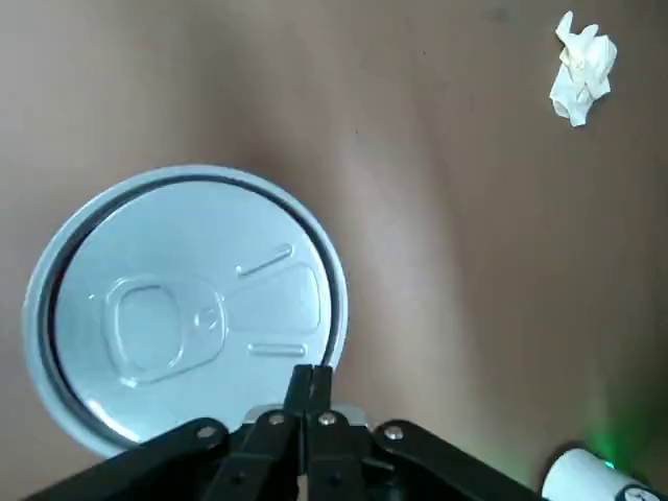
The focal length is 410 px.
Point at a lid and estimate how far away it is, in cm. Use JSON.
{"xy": [193, 302], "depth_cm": 21.7}
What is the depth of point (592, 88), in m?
0.667
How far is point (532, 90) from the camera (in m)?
0.613
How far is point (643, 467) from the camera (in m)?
0.718
